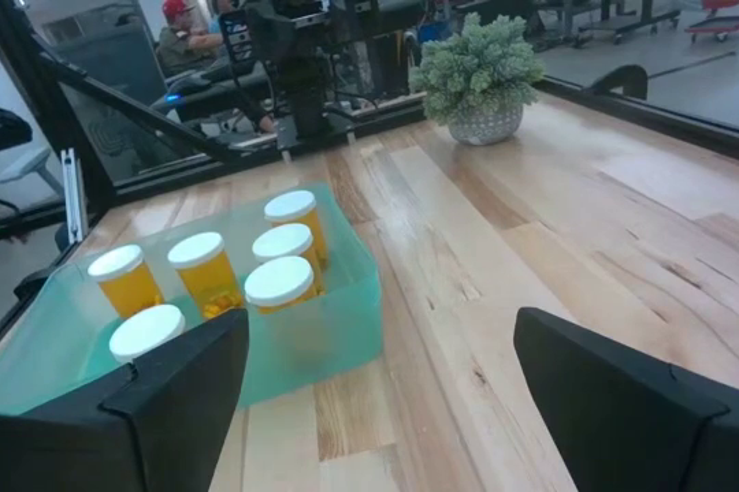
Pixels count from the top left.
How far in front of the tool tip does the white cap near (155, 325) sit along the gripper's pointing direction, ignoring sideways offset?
136 mm.
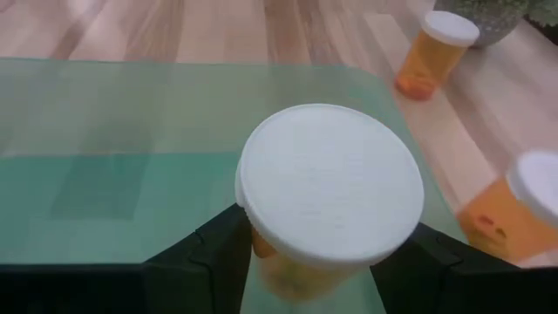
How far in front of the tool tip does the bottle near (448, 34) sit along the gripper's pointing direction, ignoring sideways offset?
145 mm.
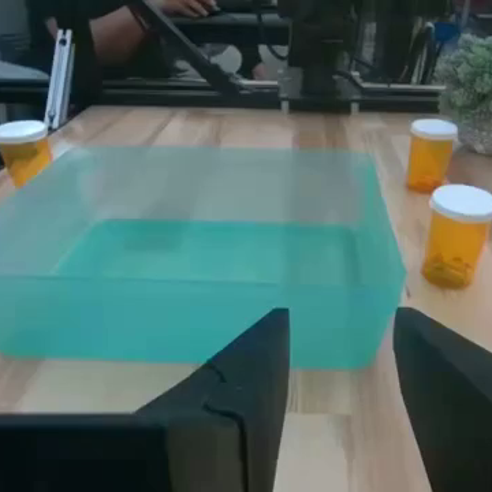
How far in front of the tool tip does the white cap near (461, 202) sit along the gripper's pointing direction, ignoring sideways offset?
200 mm.
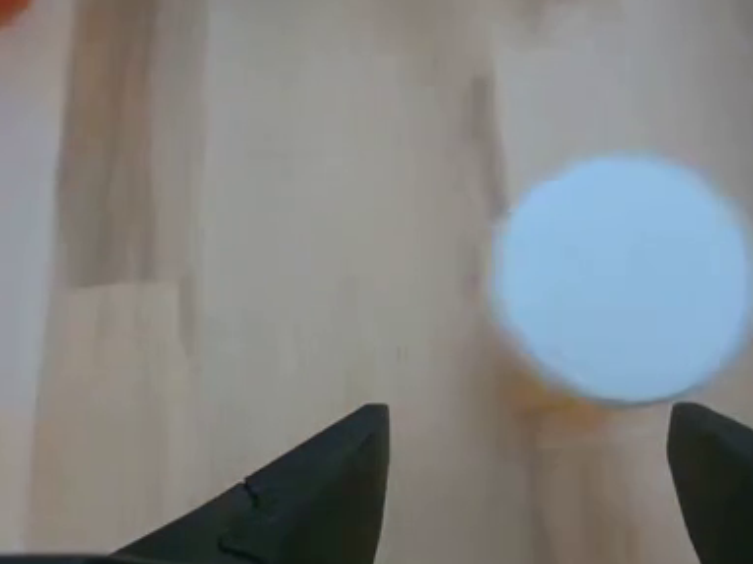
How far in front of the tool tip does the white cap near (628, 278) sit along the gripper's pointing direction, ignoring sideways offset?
8 mm.
